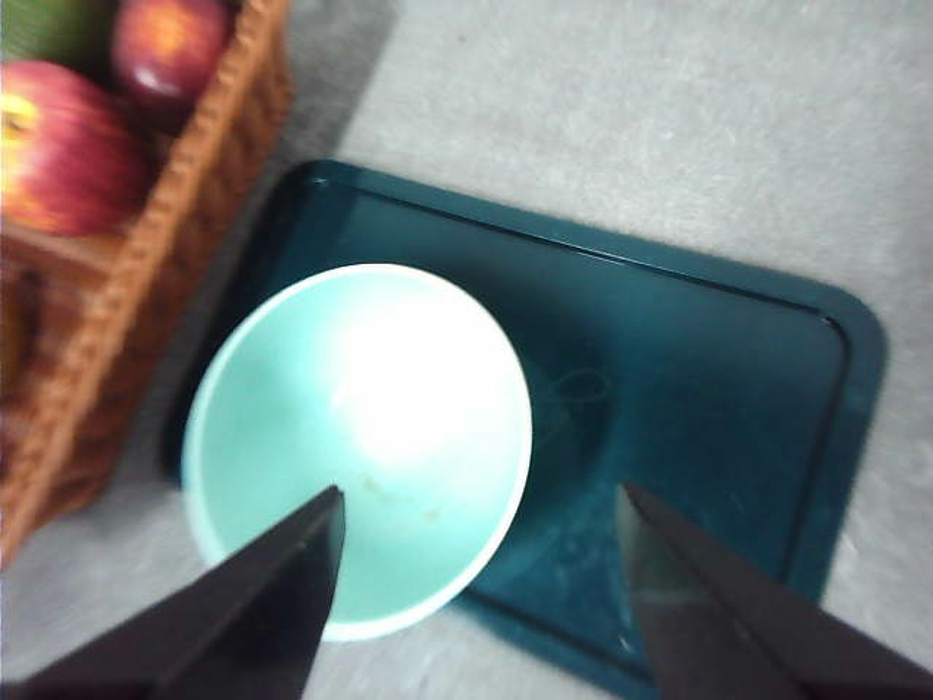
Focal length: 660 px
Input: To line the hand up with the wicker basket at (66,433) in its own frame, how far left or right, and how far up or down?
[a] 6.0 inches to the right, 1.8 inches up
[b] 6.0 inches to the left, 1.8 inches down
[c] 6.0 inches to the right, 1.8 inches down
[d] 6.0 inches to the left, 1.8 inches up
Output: [b]
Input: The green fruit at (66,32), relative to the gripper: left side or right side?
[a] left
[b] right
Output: [a]
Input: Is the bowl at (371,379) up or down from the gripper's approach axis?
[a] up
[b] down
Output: [b]
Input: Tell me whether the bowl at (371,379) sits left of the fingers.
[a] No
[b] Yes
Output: [b]
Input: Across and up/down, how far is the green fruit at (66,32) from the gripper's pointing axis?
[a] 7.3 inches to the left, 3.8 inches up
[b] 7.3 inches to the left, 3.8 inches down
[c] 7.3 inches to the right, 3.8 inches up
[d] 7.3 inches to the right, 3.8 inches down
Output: [a]
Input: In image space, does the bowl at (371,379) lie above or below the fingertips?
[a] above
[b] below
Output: [a]
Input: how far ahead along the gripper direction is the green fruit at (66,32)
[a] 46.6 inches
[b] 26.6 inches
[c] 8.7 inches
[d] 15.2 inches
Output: [c]
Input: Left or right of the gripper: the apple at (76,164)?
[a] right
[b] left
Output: [b]
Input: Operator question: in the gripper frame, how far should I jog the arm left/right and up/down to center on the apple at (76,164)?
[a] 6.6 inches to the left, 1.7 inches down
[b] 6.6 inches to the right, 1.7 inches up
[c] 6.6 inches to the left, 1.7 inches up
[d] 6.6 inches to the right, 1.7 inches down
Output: [c]
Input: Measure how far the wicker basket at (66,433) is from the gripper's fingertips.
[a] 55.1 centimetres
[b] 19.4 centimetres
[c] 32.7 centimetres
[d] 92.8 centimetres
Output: [b]
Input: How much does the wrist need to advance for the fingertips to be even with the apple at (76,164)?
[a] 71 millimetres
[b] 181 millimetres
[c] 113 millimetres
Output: [b]
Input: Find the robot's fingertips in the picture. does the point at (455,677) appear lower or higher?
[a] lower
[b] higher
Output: [a]
